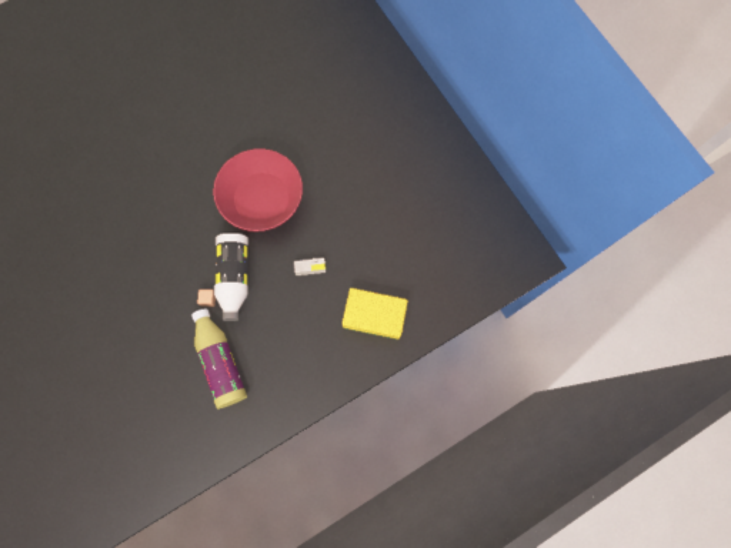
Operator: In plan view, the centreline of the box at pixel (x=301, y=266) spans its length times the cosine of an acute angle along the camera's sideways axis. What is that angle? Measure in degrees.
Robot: 7
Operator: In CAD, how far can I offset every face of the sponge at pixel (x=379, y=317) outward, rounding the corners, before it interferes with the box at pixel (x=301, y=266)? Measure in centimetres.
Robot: 7
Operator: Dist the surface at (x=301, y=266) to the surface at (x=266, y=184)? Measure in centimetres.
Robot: 20
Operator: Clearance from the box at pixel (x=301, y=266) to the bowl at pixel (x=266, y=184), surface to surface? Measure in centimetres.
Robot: 8
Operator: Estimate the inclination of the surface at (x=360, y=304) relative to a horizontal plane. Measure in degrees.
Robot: 0
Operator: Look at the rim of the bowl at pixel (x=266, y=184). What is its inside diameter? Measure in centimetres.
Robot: 17
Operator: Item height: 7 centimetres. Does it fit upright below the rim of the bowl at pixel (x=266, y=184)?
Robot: no
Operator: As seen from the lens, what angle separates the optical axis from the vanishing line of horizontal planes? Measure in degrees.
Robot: 75
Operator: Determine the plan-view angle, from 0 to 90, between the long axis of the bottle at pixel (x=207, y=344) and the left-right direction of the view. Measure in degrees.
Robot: 67
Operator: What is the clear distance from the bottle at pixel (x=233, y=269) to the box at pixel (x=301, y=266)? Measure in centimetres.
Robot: 9
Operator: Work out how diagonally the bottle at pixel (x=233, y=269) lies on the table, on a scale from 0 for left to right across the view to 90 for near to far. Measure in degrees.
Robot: 88
